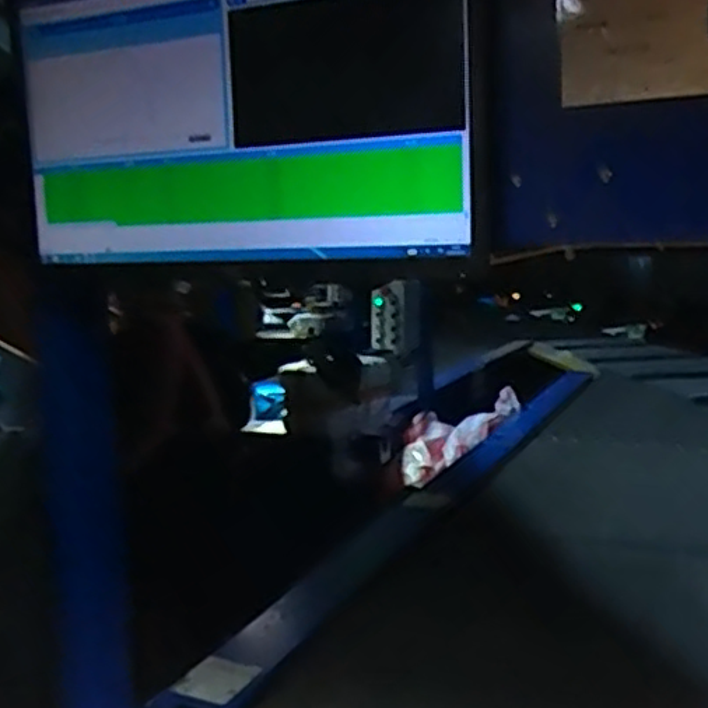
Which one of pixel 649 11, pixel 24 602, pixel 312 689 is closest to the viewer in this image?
pixel 649 11

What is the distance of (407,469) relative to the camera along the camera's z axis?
8.673ft

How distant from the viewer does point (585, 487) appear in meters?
1.97

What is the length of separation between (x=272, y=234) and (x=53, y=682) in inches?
44.32

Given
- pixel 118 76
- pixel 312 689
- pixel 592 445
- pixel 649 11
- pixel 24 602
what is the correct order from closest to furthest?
1. pixel 649 11
2. pixel 118 76
3. pixel 312 689
4. pixel 24 602
5. pixel 592 445

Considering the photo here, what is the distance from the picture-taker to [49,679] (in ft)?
4.91

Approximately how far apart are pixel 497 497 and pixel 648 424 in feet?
3.08

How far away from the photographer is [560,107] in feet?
2.25

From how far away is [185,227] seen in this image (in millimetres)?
797

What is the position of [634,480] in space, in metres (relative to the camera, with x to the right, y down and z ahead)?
(0.693, 0.313, 2.026)

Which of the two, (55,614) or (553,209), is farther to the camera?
(55,614)

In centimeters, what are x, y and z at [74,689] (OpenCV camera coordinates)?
(-50.7, 61.0, 152.8)

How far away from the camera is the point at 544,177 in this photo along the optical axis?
0.68m

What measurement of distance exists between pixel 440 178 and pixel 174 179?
25.5 cm

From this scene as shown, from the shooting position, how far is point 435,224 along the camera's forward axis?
0.68 meters

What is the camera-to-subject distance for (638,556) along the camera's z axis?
1572 millimetres

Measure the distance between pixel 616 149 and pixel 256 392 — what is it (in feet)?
6.78

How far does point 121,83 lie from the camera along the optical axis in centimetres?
81.4

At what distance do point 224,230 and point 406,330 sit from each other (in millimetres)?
1933

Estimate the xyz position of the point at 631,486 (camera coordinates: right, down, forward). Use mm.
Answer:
(672, 320, 1984)

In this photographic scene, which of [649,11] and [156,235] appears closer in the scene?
[649,11]

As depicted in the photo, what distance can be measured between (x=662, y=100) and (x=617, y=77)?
0.04 m

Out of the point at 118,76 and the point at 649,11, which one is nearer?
the point at 649,11
